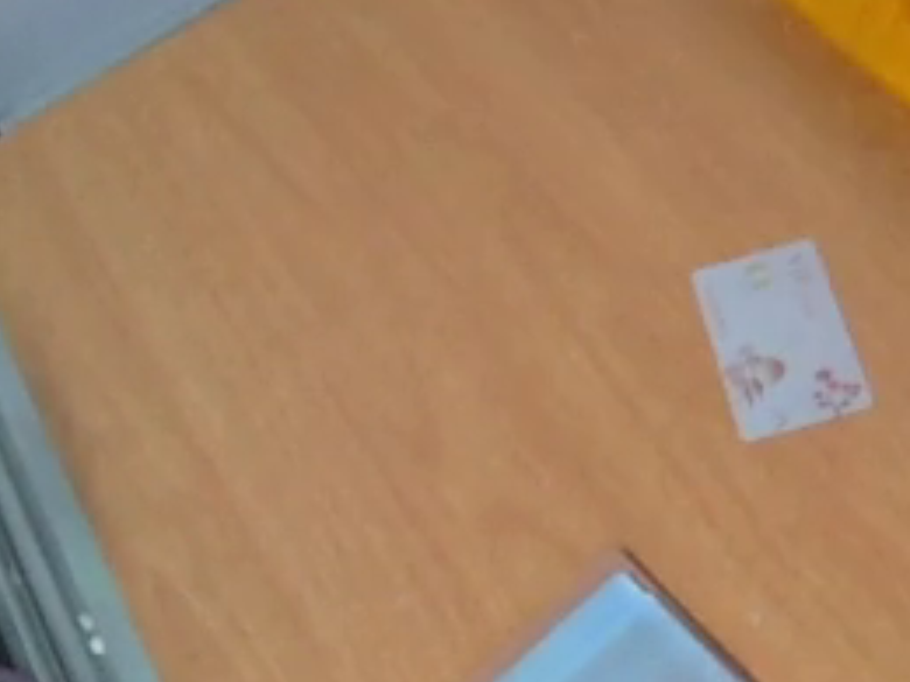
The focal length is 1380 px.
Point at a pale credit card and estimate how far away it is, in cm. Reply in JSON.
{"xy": [792, 372], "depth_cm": 55.3}
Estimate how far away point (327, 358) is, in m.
0.60
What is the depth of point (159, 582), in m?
0.56
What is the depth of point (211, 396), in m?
0.61
